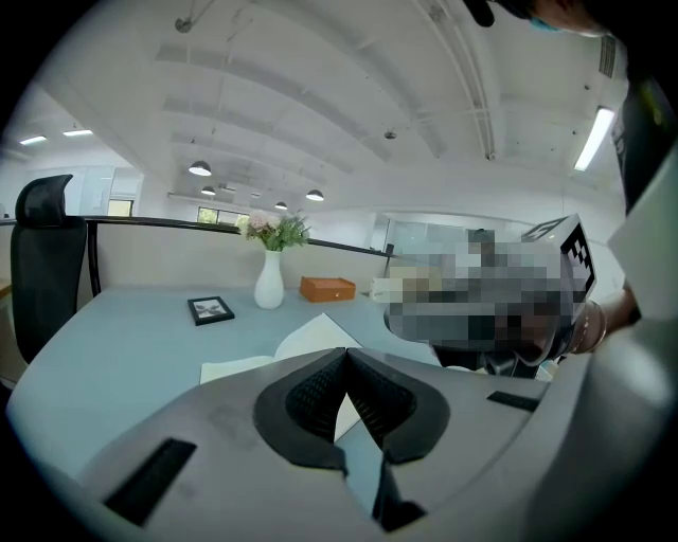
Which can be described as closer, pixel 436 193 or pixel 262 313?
pixel 262 313

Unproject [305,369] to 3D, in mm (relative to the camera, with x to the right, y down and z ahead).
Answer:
(-19, 50, 72)

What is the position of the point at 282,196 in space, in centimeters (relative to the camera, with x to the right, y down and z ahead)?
(-231.8, -286.6, 560.6)

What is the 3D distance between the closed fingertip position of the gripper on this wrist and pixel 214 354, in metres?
0.333

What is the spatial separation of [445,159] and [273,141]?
4191mm

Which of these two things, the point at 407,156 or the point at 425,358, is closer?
the point at 425,358

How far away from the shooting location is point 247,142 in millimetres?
3089

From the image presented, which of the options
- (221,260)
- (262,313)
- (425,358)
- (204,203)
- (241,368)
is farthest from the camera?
(204,203)

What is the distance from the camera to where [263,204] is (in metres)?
5.479

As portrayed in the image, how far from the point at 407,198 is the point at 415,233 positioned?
149.9 centimetres

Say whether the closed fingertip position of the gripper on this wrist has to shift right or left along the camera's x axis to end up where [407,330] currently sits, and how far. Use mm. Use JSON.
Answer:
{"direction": "right", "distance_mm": 40}

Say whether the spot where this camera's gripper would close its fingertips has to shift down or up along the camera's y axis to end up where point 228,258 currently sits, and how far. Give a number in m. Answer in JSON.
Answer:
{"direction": "up", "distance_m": 0.102}

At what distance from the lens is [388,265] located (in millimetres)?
1388

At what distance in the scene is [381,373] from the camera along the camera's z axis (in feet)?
0.227

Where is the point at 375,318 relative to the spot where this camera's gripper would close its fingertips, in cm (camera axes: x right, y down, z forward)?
(12.5, 13.9, 51.5)

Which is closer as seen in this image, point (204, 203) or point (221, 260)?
point (221, 260)

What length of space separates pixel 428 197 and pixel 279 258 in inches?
150.27

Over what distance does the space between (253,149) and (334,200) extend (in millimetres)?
2940

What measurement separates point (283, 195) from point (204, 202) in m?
2.870

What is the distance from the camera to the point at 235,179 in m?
4.487

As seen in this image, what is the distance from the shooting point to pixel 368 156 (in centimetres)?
378.5

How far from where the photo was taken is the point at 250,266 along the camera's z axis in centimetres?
64.5

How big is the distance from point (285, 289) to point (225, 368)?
52.4cm

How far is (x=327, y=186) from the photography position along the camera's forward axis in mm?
5293

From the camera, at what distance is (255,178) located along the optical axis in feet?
15.362

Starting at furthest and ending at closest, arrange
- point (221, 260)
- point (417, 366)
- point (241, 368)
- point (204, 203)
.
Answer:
point (204, 203) > point (221, 260) > point (241, 368) > point (417, 366)

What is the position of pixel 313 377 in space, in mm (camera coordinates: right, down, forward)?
(-14, 52, 68)
